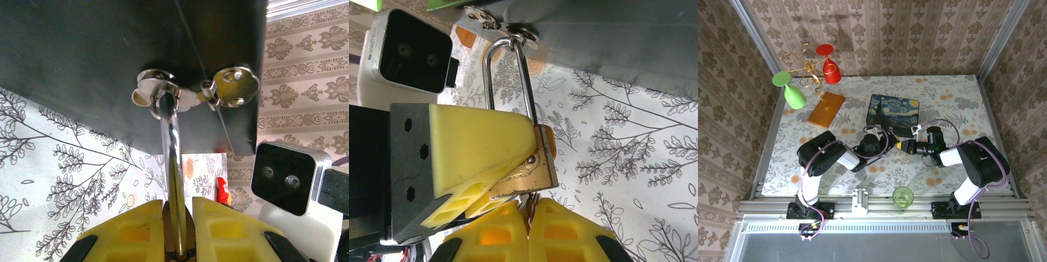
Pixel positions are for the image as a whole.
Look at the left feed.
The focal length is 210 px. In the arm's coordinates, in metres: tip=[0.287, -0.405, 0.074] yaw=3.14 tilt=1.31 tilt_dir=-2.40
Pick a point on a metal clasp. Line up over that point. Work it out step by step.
Metal clasp: at (163, 95)
Spot straight below the gripper: (82, 206)
Gap right in the image ≈ -0.033 m (as if seen from straight overhead; perspective puts the point's pixel right of the landing spot)
Gap up in the image ≈ 0.039 m
Image right, in the arm's axes = (cos(yaw), sin(yaw)) = (cos(3.14), sin(3.14)) = (-1.000, 0.002)
Image up, in the arm's axes = (-sin(yaw), cos(yaw)) = (-0.002, -1.000)
Move = gap right × image right + gap up × image up = -0.033 × (-1.000, 0.002) + 0.039 × (-0.002, -1.000) = (0.033, -0.039) m
Target = tip + move = (0.287, -0.405) + (0.033, -0.039) = (0.320, -0.444) m
Length of the move = √(0.033² + (-0.039)²) = 0.051 m
Lined up before the move (within 0.02 m)? 0.051 ≥ 0.02, so no
